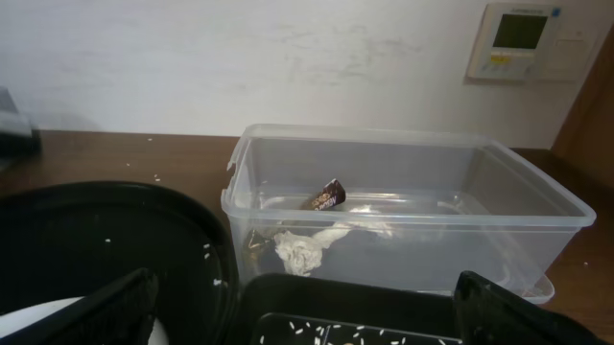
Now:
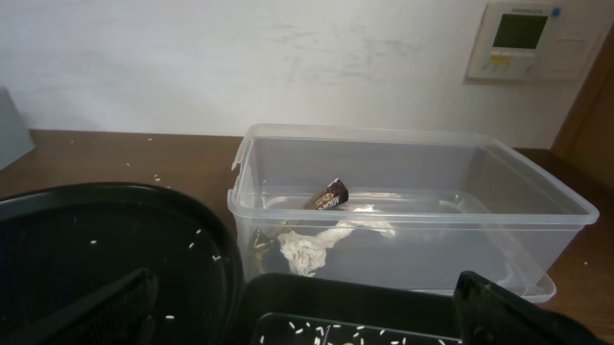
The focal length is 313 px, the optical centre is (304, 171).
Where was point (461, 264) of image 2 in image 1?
[458, 264]
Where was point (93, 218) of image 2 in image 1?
[92, 218]
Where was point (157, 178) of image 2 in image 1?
[157, 178]
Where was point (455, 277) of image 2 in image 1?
[454, 277]
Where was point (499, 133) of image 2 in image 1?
[499, 134]
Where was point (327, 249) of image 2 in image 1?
[323, 250]
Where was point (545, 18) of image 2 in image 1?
[545, 18]
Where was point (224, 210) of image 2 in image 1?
[219, 210]
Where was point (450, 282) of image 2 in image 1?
[448, 283]
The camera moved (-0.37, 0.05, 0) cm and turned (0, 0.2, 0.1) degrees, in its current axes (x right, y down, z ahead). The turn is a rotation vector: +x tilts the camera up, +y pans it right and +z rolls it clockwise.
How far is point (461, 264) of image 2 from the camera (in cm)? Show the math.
Match in image 1: (458, 264)
Lens distortion: small
With the camera's turn undone = (458, 264) rotated by (0, -0.2, -0.1) degrees = (457, 264)
Parallax in x = 457 - 461 = -4 px, too small to triangulate
Depth ~ 28.3 cm
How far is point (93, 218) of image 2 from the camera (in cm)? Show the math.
Match in image 1: (92, 218)
Lens distortion: small
With the camera's turn undone = (92, 218) rotated by (0, -0.2, -0.1) degrees = (90, 218)
Parallax in x = 90 - 93 = -3 px, too small to triangulate
Depth ~ 37.4 cm
